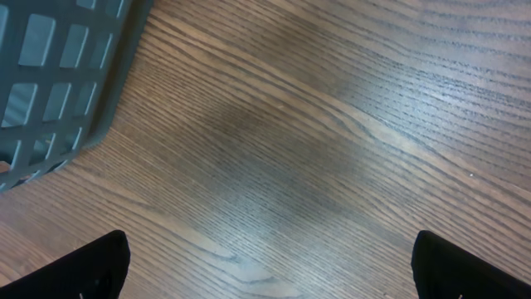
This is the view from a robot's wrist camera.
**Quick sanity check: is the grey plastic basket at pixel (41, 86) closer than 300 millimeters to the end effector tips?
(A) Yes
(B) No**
(A) Yes

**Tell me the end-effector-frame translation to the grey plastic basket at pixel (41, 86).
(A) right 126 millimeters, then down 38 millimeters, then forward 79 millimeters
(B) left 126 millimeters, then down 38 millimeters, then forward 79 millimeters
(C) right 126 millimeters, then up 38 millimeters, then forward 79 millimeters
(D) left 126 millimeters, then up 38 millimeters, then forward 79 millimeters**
(D) left 126 millimeters, then up 38 millimeters, then forward 79 millimeters

